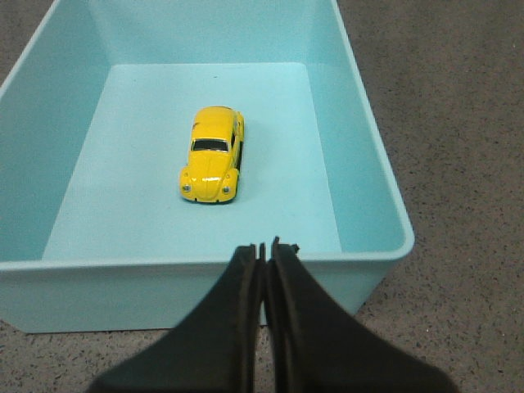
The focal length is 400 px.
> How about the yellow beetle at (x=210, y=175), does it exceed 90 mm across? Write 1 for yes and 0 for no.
0
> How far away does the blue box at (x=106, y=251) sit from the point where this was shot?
30 cm
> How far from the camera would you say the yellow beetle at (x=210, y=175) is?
31 cm
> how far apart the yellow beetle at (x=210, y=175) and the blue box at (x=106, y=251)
9 cm
